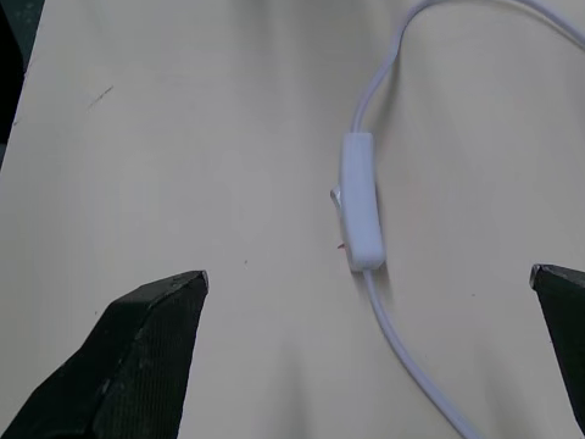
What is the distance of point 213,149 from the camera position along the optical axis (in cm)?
23.2

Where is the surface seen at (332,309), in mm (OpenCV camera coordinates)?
(16, 36, 190)

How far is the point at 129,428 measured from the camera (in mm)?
65

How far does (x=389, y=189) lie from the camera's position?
21.6 centimetres

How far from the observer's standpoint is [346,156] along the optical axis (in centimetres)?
20.0

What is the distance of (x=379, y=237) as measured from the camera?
184mm

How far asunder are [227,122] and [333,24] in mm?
85

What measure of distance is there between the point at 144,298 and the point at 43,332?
140 millimetres

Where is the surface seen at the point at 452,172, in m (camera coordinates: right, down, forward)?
(0.074, -0.022, 0.219)

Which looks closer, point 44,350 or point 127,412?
point 127,412

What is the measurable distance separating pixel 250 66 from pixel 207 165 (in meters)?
0.064

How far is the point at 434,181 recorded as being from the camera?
21.7 cm

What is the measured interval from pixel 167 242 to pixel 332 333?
80 millimetres

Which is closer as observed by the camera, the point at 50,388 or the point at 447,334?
the point at 50,388

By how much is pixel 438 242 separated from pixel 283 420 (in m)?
0.096

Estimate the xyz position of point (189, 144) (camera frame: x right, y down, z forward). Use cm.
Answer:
(-4.9, -3.6, 23.4)

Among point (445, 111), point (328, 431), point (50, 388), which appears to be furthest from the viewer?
point (445, 111)

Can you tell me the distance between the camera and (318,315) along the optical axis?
189 mm

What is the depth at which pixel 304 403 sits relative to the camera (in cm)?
17.3

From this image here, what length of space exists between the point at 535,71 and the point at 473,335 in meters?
0.150

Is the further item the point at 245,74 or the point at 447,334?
the point at 245,74

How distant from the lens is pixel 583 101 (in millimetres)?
236

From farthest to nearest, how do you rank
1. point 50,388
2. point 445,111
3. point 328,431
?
point 445,111 > point 328,431 > point 50,388
